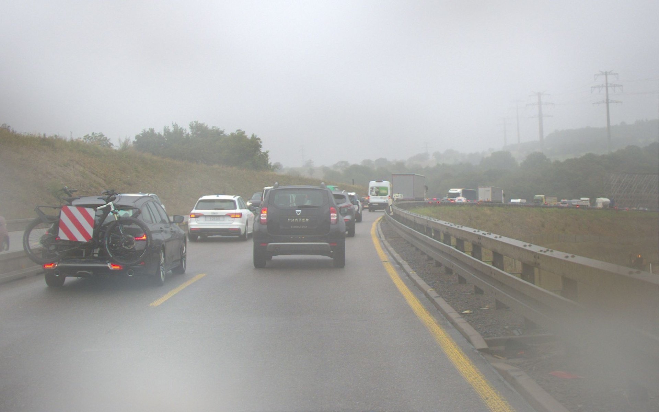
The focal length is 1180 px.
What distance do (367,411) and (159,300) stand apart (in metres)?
8.92

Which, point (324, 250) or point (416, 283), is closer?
point (416, 283)

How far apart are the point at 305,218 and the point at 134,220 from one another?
19.2ft

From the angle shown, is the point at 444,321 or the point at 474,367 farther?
the point at 444,321

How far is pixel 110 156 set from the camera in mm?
16738

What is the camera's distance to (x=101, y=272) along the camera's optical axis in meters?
16.6

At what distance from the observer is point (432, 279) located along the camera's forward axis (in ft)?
63.0

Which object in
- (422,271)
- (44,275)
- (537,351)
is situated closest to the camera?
(537,351)

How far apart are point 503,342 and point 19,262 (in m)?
7.93

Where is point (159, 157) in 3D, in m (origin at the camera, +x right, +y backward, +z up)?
(-2.39, -16.79, 0.63)

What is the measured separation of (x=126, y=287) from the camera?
16.6 meters

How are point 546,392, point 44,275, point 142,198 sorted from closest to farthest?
point 546,392 < point 44,275 < point 142,198

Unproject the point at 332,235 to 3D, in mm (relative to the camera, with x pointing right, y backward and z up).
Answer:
(96, -22088, -615)

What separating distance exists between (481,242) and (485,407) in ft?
24.2

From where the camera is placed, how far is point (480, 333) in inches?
465

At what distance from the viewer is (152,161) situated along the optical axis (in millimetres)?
16878

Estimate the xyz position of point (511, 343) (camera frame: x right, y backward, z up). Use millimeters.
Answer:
(1783, -11367, -1355)

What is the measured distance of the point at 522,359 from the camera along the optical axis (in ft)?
35.7

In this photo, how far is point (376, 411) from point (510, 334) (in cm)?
385

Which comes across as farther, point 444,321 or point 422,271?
point 422,271

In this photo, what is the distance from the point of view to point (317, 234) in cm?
2220

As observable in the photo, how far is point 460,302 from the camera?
15.3m

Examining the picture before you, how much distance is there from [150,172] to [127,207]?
2.62ft
